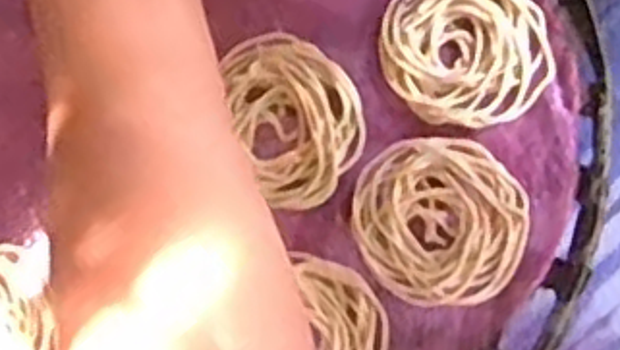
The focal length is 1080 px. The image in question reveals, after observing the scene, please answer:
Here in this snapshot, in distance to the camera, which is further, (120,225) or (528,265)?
(528,265)

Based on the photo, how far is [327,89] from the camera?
478 mm

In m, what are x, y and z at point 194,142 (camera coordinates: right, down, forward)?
(-0.038, -0.011, 0.374)

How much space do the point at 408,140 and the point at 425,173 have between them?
0.054 ft

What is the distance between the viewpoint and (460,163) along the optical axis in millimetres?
463

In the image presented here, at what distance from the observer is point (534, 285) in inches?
17.76

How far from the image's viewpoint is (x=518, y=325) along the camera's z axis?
44.6 centimetres

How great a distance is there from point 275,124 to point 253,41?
0.126ft

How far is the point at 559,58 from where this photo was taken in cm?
47.3

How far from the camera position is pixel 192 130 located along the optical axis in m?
0.38

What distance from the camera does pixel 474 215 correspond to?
18.04 inches

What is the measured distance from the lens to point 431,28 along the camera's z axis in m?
0.48

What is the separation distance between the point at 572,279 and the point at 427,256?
63 millimetres

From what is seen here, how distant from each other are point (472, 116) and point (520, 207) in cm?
4.5

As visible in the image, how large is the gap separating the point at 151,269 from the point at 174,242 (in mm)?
12

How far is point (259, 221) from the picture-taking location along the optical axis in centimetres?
37.6

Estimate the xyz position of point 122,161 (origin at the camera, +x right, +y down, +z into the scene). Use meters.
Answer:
(-0.061, -0.004, 0.366)

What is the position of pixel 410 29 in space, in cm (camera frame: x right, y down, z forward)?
(4.4, -6.4, 47.9)

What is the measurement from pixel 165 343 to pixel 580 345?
0.728ft

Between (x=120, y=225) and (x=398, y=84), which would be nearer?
(x=120, y=225)
